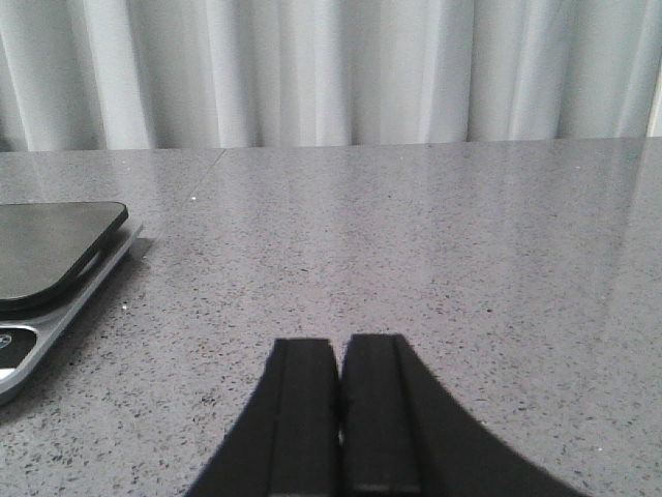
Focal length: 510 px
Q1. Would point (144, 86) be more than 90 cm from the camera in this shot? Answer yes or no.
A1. no

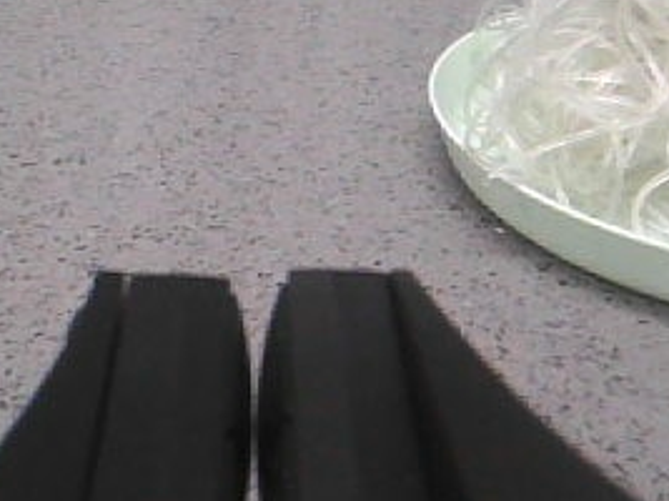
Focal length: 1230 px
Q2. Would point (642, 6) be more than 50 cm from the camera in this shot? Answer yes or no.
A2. no

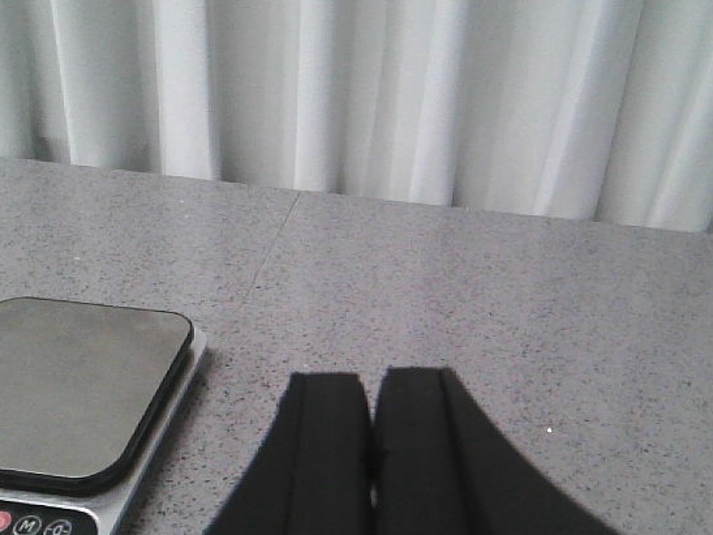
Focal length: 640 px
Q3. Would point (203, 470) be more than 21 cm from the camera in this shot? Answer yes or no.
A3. yes

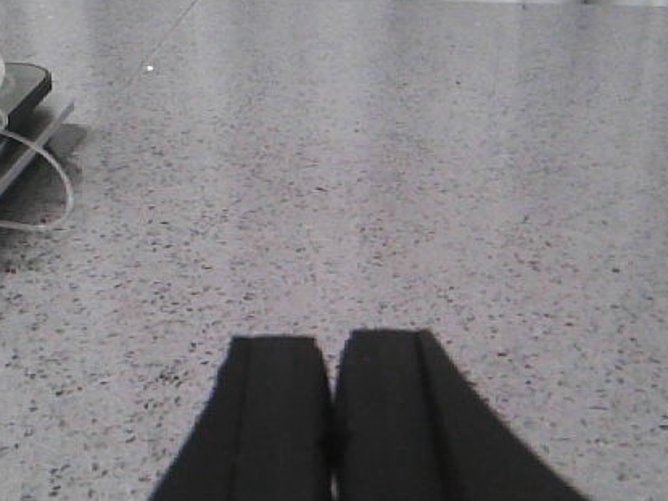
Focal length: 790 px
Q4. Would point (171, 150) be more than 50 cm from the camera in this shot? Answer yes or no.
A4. no

